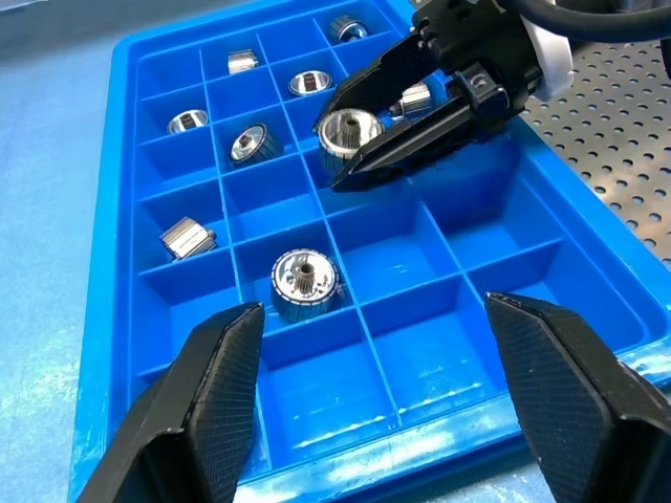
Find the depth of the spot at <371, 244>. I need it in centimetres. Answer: 24.0 centimetres
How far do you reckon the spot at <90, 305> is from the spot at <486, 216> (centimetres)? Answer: 21.0 centimetres
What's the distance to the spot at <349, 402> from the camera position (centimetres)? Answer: 19.6 centimetres
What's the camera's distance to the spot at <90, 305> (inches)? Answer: 6.8 inches
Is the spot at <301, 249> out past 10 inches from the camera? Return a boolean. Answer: False
